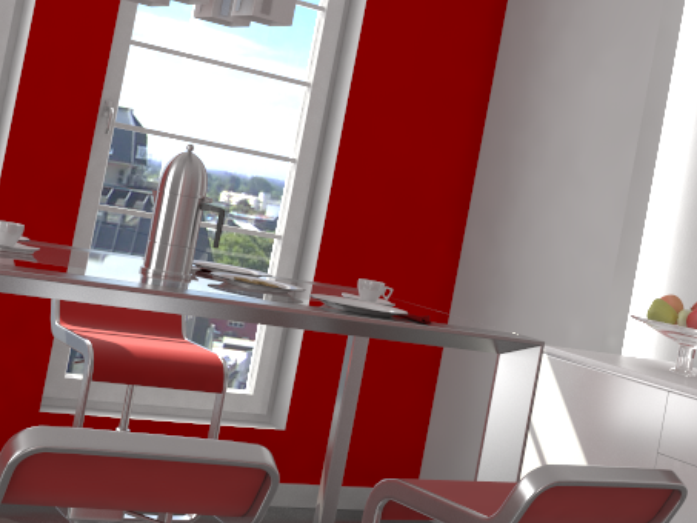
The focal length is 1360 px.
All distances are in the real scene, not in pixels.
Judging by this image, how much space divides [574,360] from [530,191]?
3.91ft

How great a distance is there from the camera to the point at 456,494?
8.22 ft

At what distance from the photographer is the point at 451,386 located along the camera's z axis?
572cm

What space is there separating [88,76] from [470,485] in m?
2.73

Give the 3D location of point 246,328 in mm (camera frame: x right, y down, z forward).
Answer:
(-399, 261, 5452)

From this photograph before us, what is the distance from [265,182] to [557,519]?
3.18 m

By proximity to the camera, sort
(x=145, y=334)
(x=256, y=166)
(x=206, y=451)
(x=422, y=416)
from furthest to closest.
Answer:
(x=422, y=416), (x=256, y=166), (x=145, y=334), (x=206, y=451)

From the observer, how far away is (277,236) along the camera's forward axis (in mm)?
5461

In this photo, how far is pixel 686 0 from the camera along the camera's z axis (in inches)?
202

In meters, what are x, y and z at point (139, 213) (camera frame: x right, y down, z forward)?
(-0.78, -0.18, 5.14)

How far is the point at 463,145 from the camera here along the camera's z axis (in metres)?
5.72

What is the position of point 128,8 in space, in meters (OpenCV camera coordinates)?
(-0.81, -0.93, 5.00)

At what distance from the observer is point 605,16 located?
5200 mm

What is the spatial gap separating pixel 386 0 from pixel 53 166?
1.51 meters

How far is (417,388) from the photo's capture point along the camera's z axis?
18.9 feet

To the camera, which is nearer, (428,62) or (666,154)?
(666,154)

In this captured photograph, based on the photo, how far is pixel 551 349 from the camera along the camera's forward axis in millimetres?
4503

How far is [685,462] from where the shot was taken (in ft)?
12.9

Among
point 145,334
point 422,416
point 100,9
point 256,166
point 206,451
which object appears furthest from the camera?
point 422,416

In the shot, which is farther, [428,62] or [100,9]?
[428,62]

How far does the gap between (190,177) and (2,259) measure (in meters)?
0.48

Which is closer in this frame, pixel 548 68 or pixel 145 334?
pixel 145 334

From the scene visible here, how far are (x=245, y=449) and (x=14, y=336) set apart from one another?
3.02 metres
